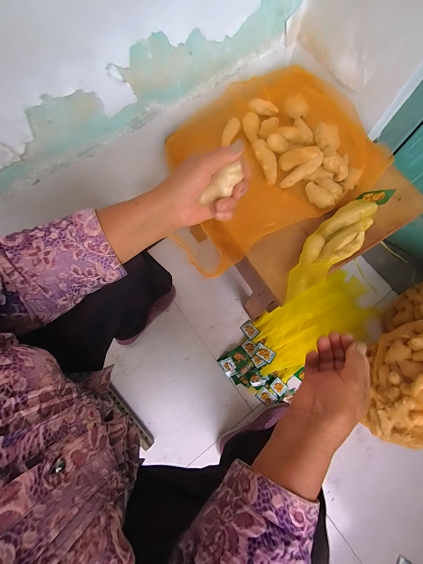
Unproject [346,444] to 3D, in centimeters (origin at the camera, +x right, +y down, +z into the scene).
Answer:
(40.1, 48.4, 76.2)

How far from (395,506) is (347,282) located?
2.190ft

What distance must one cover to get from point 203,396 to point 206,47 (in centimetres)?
82.9

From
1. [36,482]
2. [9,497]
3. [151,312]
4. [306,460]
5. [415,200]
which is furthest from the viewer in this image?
[151,312]

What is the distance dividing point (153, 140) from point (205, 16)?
218 millimetres

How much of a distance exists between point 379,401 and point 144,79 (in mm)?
831

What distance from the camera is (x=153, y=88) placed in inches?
18.65

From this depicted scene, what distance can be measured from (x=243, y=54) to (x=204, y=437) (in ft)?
3.084

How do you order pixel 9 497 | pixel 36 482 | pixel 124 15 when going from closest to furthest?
pixel 9 497
pixel 36 482
pixel 124 15

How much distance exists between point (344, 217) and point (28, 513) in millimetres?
498

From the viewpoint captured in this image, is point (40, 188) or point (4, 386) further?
point (40, 188)

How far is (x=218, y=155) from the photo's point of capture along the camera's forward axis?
0.961 feet

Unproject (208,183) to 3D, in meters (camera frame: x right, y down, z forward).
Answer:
(-0.004, -0.118, 0.307)

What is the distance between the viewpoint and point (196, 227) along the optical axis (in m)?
0.885

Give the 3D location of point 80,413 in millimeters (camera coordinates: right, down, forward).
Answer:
(-141, 141, 276)

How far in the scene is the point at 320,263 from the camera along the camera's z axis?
0.408 metres

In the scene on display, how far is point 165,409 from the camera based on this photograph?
76.2cm

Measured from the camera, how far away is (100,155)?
20.32 inches

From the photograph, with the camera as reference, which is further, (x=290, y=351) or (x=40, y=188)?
(x=290, y=351)

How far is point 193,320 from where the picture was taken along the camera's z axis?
0.839 metres

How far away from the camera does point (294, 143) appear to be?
19.31 inches

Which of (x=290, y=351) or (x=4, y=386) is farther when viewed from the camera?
(x=290, y=351)

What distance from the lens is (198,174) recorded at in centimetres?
30.0
